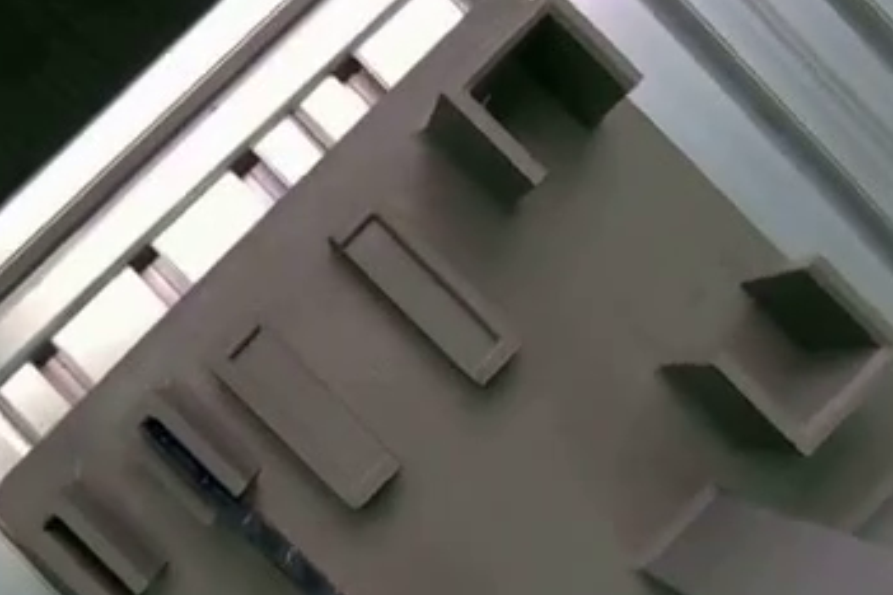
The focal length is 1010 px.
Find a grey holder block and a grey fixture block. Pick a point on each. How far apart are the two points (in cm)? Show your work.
Grey holder block: at (800, 359), depth ≈ 27.8 cm
Grey fixture block: at (426, 352), depth ≈ 28.2 cm
Gap across the image ≈ 10.3 cm
Depth gap = 28.2 − 27.8 = 0.4 cm
Total distance = √(gap across the image² + depth gap²) = √(10.3² + 0.4²) = 10.3 cm
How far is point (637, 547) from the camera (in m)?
0.282
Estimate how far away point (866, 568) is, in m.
0.186
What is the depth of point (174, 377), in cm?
28.2
